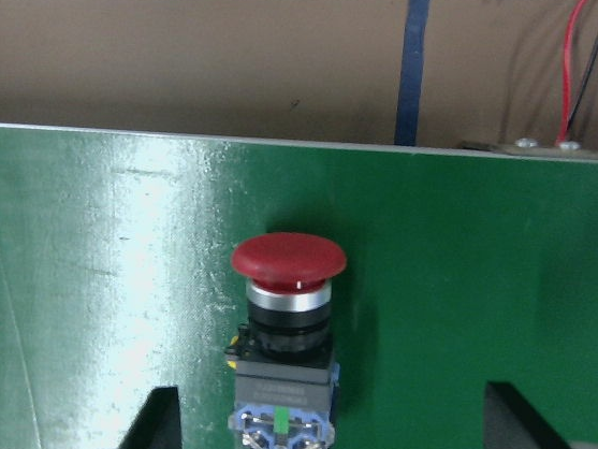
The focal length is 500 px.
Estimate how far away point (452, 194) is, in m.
0.178
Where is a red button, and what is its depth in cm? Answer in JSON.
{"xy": [283, 261], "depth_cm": 16.6}
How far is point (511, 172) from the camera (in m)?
0.174
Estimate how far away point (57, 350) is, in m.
0.213
